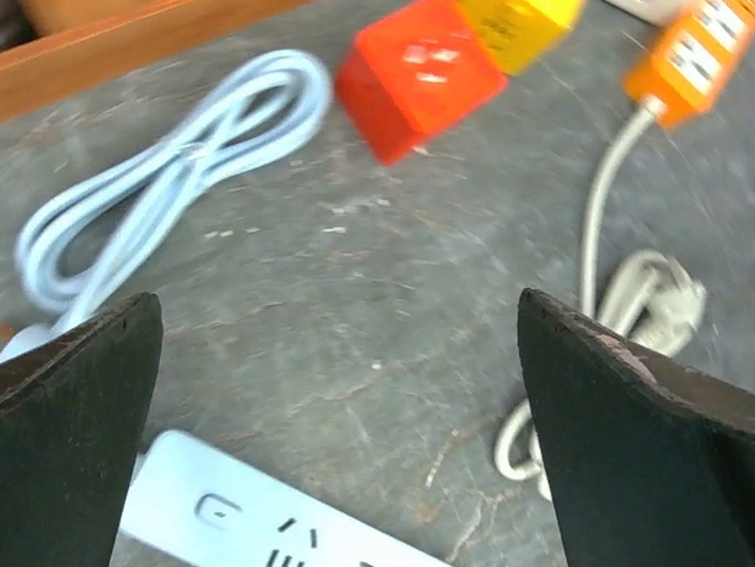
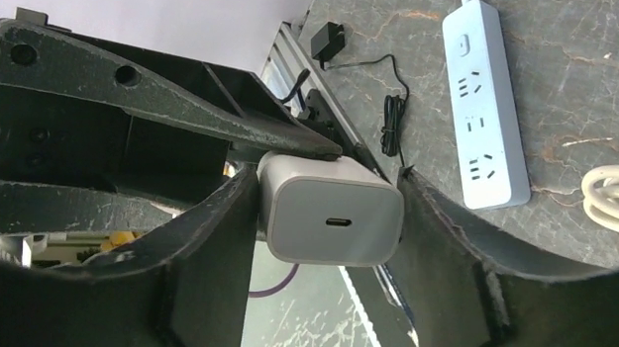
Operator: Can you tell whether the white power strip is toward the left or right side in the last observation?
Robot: Right.
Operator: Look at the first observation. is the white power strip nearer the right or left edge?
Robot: Left.
